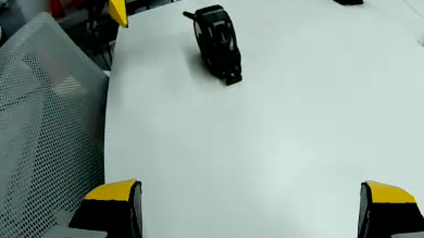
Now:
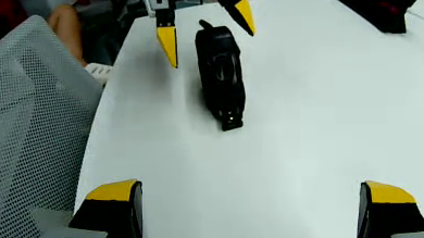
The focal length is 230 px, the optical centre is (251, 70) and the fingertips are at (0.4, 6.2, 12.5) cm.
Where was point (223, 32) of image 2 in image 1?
[215, 8]
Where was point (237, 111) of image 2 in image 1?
[236, 68]
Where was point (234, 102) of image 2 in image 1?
[232, 62]
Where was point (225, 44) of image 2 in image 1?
[220, 16]
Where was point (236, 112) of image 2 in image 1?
[235, 69]
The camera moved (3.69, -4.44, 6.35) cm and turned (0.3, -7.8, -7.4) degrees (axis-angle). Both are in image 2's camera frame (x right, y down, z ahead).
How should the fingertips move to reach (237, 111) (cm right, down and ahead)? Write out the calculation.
In image 1: (236, 68)
Lens distortion: small
Without the rotation = (236, 68) rotated by (-0.3, 7.8, 7.4) degrees = (268, 69)
Shift in y = 69 - 111 = -42 px
Pixels from centre = 69 - 70 = -1 px
Depth = (focal length · move down - pixels from centre · move ahead) / shift = (230 · (-4.44) - (-1) · 6.35) / (-42) = (-1021.2 - (-6.35)) / (-42) = -1014.85 / (-42) = 24.2 cm
Right of the camera = (x - centre x) · depth / focal length = (237 - 251) · 24.2 / 230 = -1.5 cm
Down from the camera = (y - centre y) · depth / focal length = (111 - 70) · 24.2 / 230 = 4.3 cm
From the fingertips = (right, down, depth) - fingertips = (-1.5, 4.3, 24.2) - (0.4, 6.2, 12.5) = (-1.9, -1.9, 11.7) cm
Would the fingertips close on that exact spot? no
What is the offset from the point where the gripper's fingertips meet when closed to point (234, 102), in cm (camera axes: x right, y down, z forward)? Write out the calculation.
In image 1: (232, 62)
Lens distortion: small
Without the rotation = (232, 62) rotated by (-0.3, 7.8, 7.4) degrees = (264, 63)
Shift in y = 63 - 102 = -39 px
Pixels from centre = 63 - 70 = -7 px
Depth = (focal length · move down - pixels from centre · move ahead) / shift = (230 · (-4.44) - (-7) · 6.35) / (-39) = (-1021.2 - (-44.45)) / (-39) = -976.75 / (-39) = 25.0 cm
Right of the camera = (x - centre x) · depth / focal length = (234 - 251) · 25.0 / 230 = -1.8 cm
Down from the camera = (y - centre y) · depth / focal length = (102 - 70) · 25.0 / 230 = 3.5 cm
From the fingertips = (right, down, depth) - fingertips = (-1.8, 3.5, 25.0) - (0.4, 6.2, 12.5) = (-2.2, -2.7, 12.5) cm
Would the fingertips close on that exact spot? no
